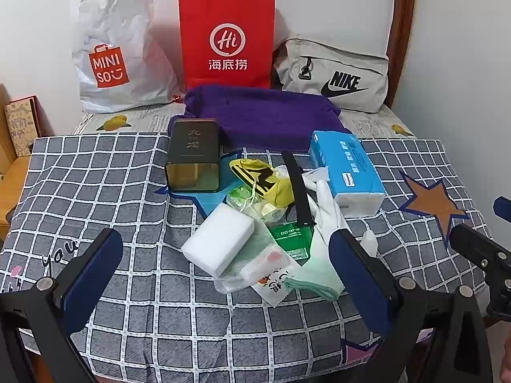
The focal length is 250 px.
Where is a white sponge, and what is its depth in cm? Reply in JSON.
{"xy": [211, 248], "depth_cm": 26.4}
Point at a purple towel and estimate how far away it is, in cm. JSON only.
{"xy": [254, 117], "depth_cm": 54.9}
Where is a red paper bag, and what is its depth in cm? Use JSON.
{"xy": [227, 30], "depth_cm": 53.1}
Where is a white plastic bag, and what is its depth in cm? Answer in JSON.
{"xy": [124, 70], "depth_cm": 48.8}
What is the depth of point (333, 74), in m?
0.58
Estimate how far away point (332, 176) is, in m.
0.34
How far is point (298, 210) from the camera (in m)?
0.32
